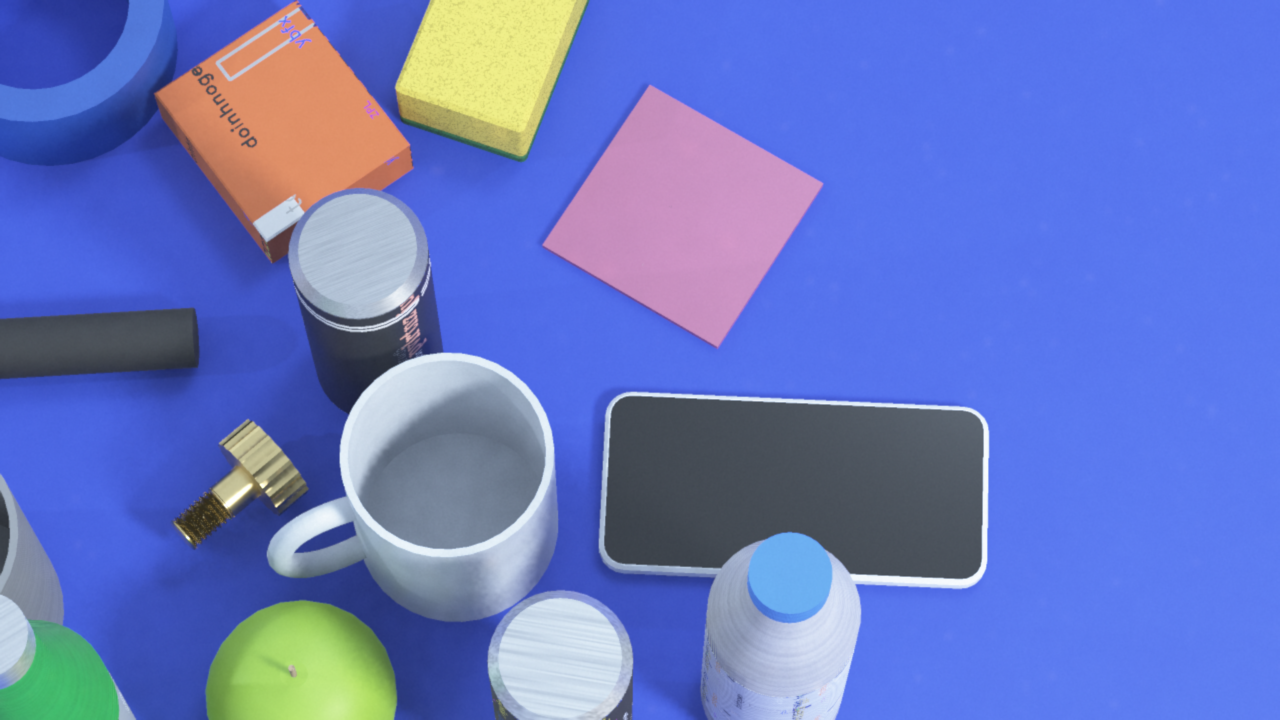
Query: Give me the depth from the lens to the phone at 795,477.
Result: Depth: 1.43m.
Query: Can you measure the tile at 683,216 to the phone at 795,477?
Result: Straight line: 0.12m.
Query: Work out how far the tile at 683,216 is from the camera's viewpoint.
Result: I'd say 1.48m.
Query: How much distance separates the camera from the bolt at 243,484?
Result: It's 1.41m away.
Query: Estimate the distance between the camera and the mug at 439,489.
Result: Somewhere near 1.44m.
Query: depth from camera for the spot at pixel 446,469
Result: I'd say 1.44m.
